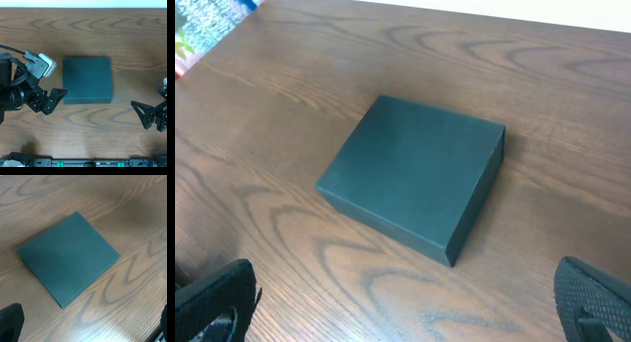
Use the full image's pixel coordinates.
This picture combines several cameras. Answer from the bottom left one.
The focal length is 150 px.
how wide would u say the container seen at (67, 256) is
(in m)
Roughly 0.201 meters
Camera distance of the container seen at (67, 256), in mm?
Roughly 384 millimeters
